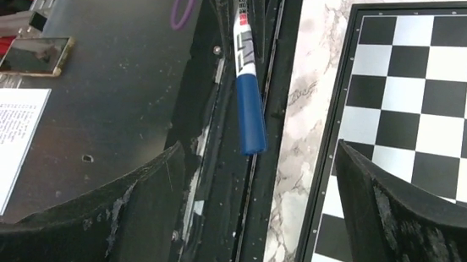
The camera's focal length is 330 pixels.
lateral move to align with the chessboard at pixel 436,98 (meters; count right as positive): +0.157
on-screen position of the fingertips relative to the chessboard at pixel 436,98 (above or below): below
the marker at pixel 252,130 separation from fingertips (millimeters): 11
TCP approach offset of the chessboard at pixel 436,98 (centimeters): 12.1
